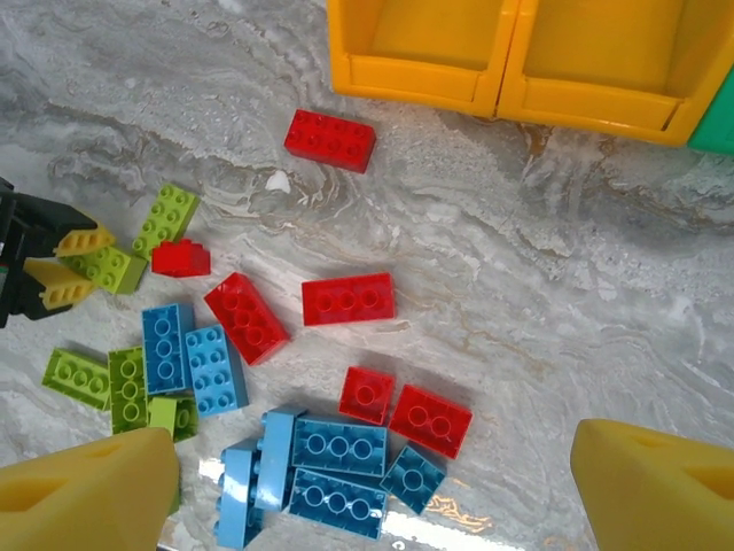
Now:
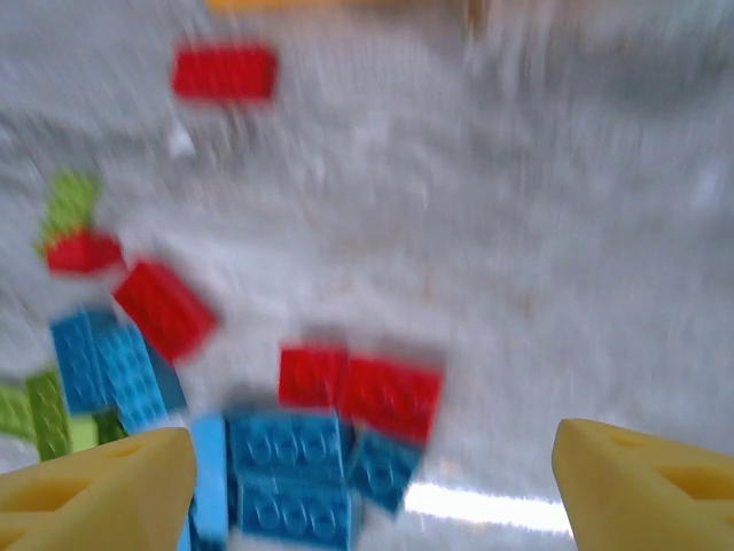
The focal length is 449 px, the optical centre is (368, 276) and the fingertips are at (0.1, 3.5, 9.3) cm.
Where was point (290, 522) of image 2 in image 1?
[332, 505]
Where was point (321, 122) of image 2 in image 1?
[402, 195]
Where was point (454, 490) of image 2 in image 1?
[462, 503]
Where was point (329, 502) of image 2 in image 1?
[367, 494]
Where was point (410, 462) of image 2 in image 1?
[437, 474]
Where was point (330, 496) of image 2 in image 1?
[369, 490]
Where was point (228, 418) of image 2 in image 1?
[296, 416]
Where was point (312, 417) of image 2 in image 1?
[365, 426]
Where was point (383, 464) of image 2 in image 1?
[415, 472]
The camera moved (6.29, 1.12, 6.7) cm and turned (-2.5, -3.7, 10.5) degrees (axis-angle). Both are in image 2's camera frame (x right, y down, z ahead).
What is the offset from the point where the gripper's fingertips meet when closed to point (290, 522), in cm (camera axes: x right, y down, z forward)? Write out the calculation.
In image 1: (332, 505)
Lens distortion: small
Corrected for the turn = (332, 505) rotated by (2.5, 3.7, -10.5) degrees = (401, 481)
Disparity in x = 401 - 290 = 111 px
Pixels from centre = 401 - 368 = 33 px
Depth = (focal length * move right - pixels from centre * move ahead) / disparity = (449 * 6.29 - 33 * 6.7) / 111 = (2824.21 - 221.1) / 111 = 2603.11 / 111 = 23.5 cm
Right of the camera: about -4.1 cm
Down from the camera: about 13.1 cm
Offset = (right, down, depth) - fingertips = (-4.1, 13.1, 23.5) - (0.1, 3.5, 9.3) = (-4.2, 9.6, 14.2) cm
Would closing now pinch that exact spot? no
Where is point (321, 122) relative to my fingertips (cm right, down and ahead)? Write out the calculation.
In image 1: (402, 195)
Lens distortion: small
Corrected for the turn = (402, 195) rotated by (2.5, 3.7, -10.5) degrees = (414, 167)
Disparity in x = 414 - 321 = 93 px
Pixels from centre = 414 - 368 = 46 px
Depth = (focal length * move right - pixels from centre * move ahead) / disparity = (449 * 6.29 - 46 * 6.7) / 93 = (2824.21 - 308.2) / 93 = 2516.01 / 93 = 27.1 cm
Right of the camera = (x - centre x) * depth / focal length = (321 - 368) * 27.1 / 449 = -2.8 cm
Down from the camera = (y - centre y) * depth / focal length = (122 - 276) * 27.1 / 449 = -9.3 cm
Offset = (right, down, depth) - fingertips = (-2.8, -9.3, 27.1) - (0.1, 3.5, 9.3) = (-2.9, -12.8, 17.8) cm
Would closing now pinch that exact spot? no
